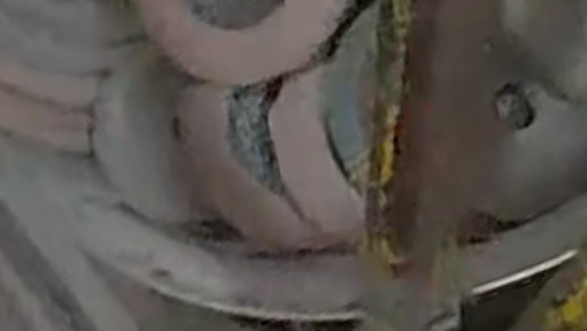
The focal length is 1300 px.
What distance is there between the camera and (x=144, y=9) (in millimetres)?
509

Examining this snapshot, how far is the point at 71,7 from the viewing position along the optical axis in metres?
0.52

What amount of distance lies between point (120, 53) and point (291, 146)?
77 mm

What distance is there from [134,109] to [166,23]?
0.118ft

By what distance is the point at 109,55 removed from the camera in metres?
0.51

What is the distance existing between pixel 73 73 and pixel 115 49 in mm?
20

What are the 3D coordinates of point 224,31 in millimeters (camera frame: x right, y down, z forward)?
(-26, -50, 484)

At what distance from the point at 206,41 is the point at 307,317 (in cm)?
11.2

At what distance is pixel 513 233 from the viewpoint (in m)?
0.44

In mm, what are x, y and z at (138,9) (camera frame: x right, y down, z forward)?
(-62, -62, 512)

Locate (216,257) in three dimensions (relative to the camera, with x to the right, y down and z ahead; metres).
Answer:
(-0.029, 0.035, 0.490)

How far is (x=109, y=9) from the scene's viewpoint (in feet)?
1.70

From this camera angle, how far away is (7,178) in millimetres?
791

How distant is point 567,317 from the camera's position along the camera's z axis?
1.116 feet

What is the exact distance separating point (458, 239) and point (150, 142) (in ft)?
0.44

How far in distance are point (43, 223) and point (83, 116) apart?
297 mm

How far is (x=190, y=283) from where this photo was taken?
0.47 m

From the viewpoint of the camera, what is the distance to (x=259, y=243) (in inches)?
19.72
